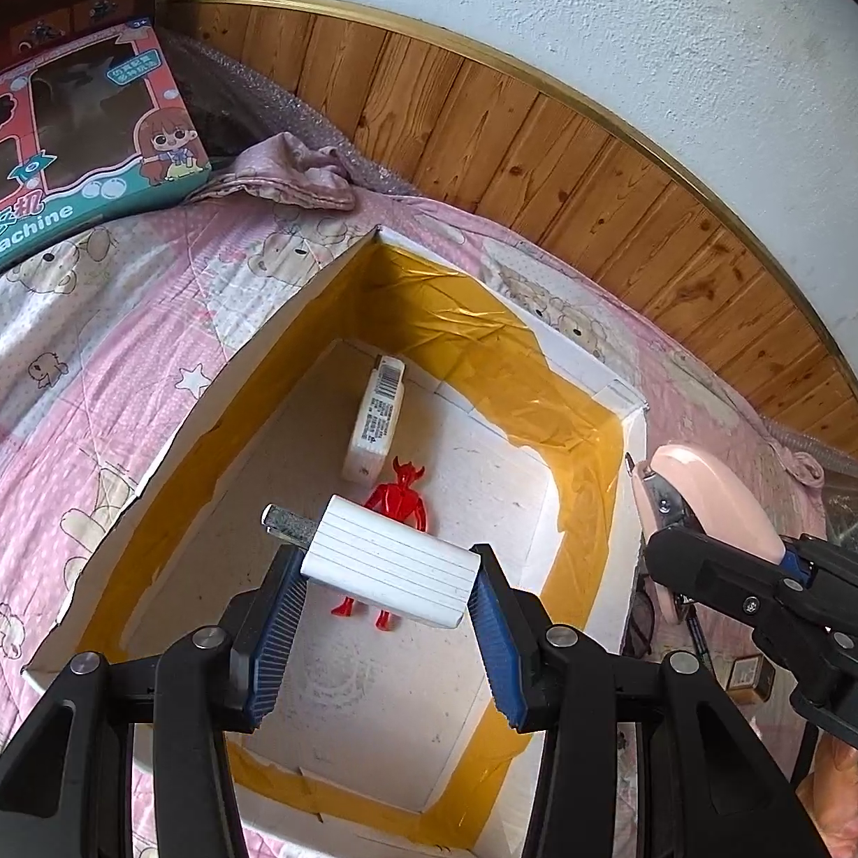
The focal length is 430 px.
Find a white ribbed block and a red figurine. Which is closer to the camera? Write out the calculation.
White ribbed block: at (378, 561), depth ~ 10.2 cm
Red figurine: at (397, 501), depth ~ 28.9 cm
Compare the depths: 10.2 < 28.9
Closer to the camera: white ribbed block
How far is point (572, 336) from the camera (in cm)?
46.3
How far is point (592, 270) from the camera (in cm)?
49.9
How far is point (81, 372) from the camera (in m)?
0.273
